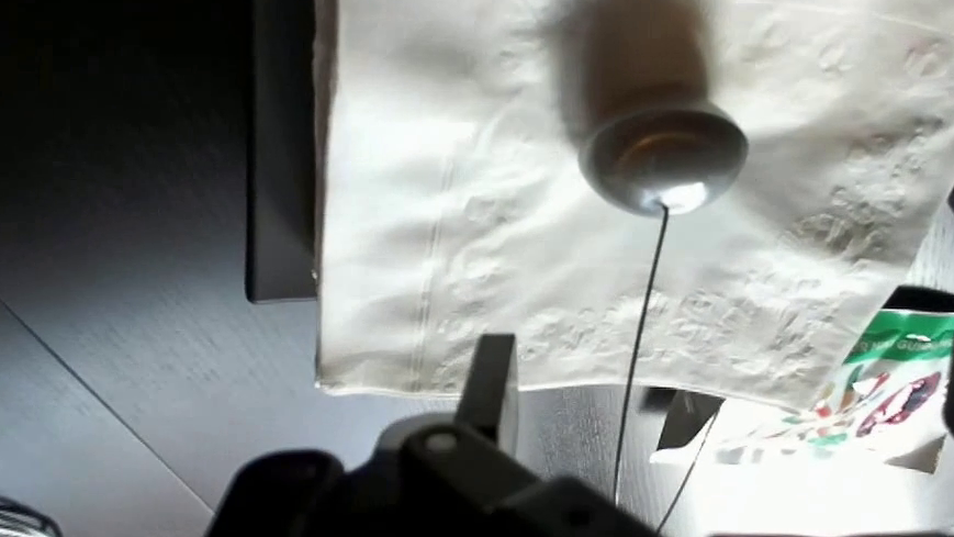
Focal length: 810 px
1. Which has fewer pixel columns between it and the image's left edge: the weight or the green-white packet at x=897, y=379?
the weight
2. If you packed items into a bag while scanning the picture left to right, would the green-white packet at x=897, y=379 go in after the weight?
yes
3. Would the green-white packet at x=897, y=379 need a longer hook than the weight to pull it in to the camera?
yes
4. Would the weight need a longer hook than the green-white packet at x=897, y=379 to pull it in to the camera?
no
